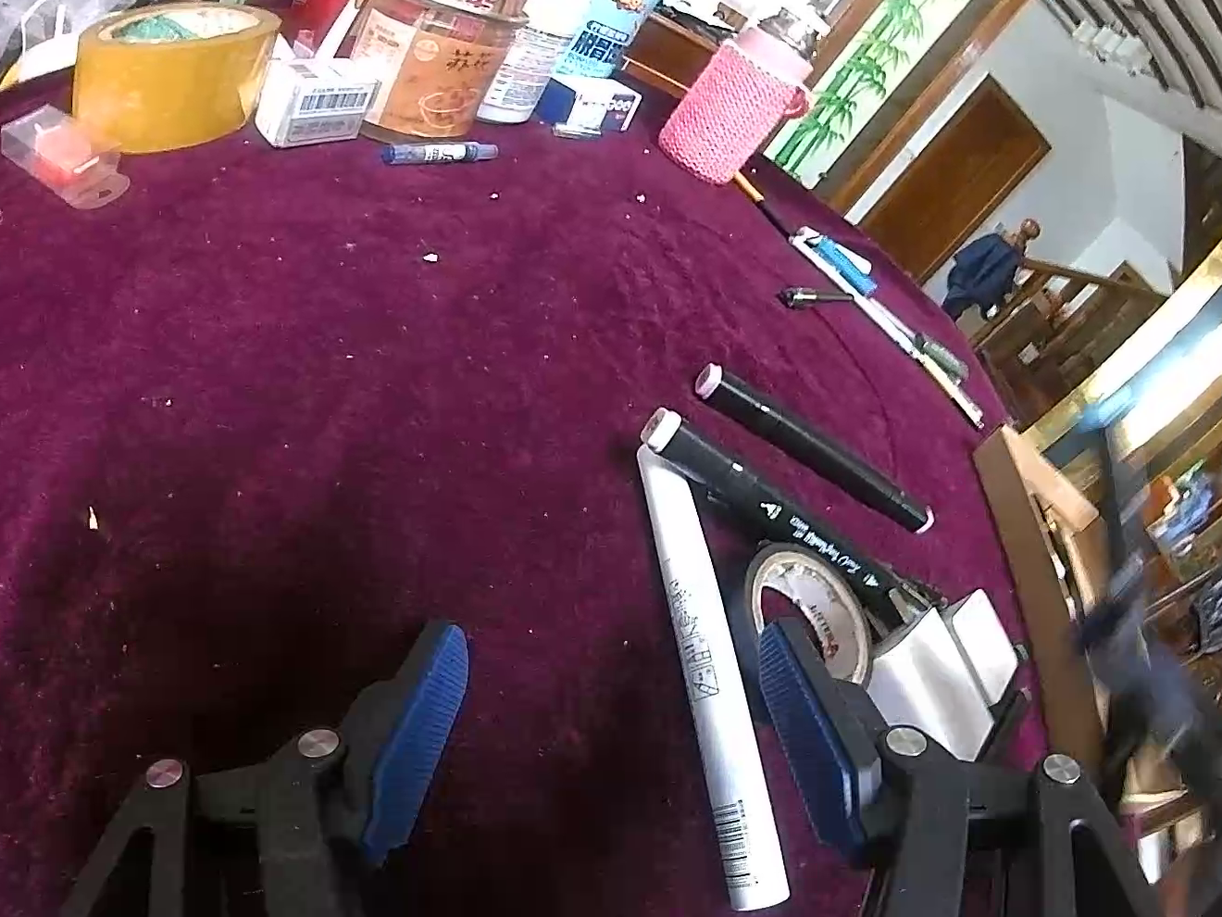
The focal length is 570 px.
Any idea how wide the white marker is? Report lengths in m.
approximately 0.015m
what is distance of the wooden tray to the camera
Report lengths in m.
approximately 0.322m
